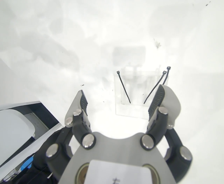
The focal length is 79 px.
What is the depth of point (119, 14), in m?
0.15
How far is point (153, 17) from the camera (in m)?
0.14
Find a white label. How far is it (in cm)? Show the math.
Location: (116, 174)
Endpoints: (87, 172), (151, 172)
Size in pixels = 151 - 87 = 64 px
Real size ≈ 3.8 cm
Depth = focal length * real size / size in pixels = 79 * 3.8 / 64 = 4.7 cm
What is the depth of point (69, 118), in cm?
8.1
